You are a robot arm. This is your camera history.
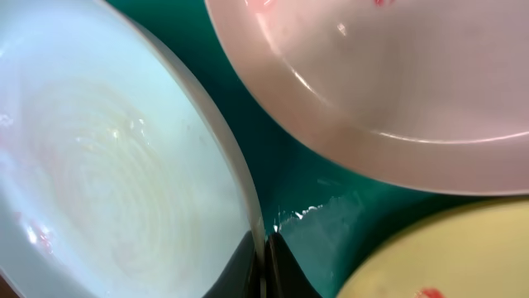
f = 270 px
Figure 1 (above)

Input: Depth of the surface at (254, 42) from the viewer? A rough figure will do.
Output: About 119 mm.
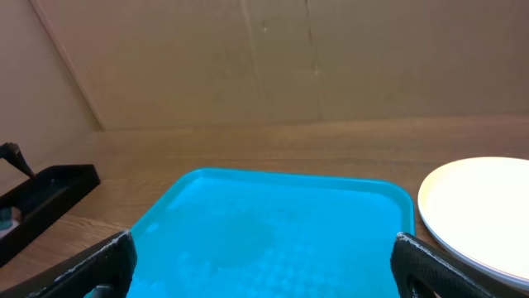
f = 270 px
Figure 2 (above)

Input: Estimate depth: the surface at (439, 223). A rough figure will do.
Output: About 324 mm.
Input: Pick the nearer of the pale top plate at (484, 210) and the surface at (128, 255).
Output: The surface at (128, 255).
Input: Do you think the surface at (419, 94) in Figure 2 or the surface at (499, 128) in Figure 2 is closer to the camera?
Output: The surface at (499, 128) in Figure 2.
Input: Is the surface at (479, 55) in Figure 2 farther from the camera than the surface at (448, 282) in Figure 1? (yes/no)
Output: Yes.
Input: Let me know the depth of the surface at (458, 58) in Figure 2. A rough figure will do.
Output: About 479 mm.
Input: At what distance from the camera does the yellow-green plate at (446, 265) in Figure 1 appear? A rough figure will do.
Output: About 118 mm.
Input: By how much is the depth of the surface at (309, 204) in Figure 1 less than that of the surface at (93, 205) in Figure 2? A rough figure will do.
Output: 424 mm.
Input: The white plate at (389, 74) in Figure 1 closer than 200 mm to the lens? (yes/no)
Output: Yes.
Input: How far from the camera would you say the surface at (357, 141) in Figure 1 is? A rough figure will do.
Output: About 118 mm.
